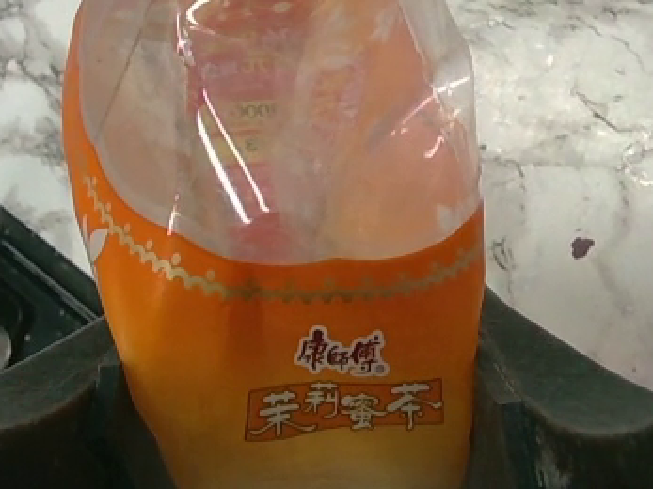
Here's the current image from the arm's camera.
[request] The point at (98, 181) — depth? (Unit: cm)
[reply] 9.3 centimeters
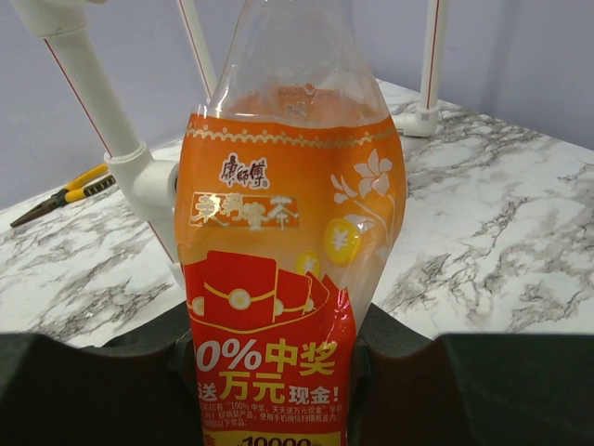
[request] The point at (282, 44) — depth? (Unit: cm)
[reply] 8.8 centimeters
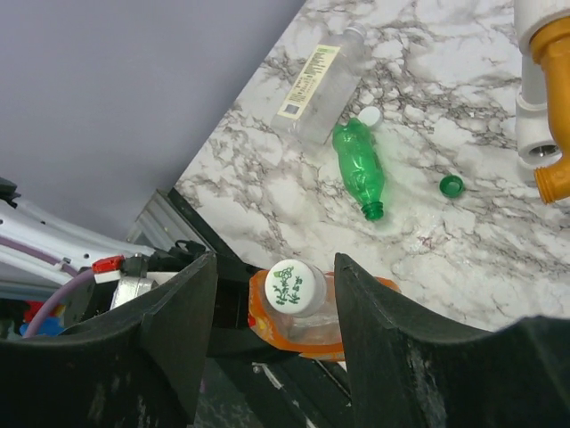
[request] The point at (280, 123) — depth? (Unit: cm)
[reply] 57.8 centimeters
